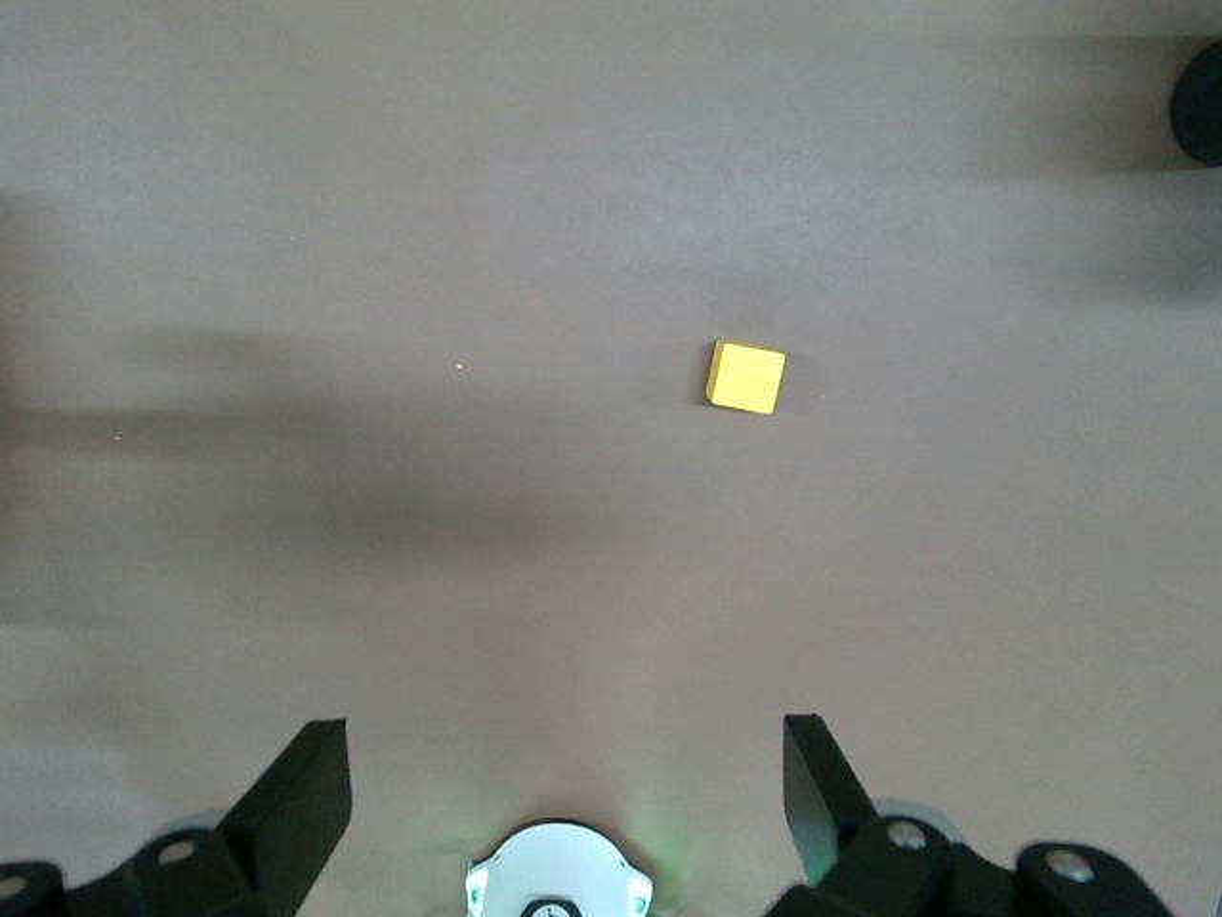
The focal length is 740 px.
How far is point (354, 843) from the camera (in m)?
0.746
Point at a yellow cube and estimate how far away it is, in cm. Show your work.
Location: (745, 381)
Edges: (710, 370), (780, 383)
Size in the image = sqrt((780 - 710)^2 + (383 - 370)^2) = 71 px
True size: about 5.6 cm
Distance from the camera = focal length * true size / size in the image = 740 * 5.6 / 71 = 58.4 cm
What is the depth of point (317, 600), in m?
0.685
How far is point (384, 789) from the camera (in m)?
0.731
